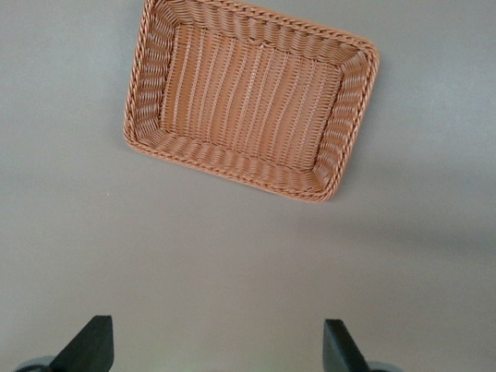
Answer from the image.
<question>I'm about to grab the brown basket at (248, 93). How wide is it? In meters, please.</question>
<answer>0.24 m</answer>
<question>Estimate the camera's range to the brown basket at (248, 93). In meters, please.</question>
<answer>0.58 m</answer>
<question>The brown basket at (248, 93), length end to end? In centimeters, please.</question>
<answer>34 cm</answer>
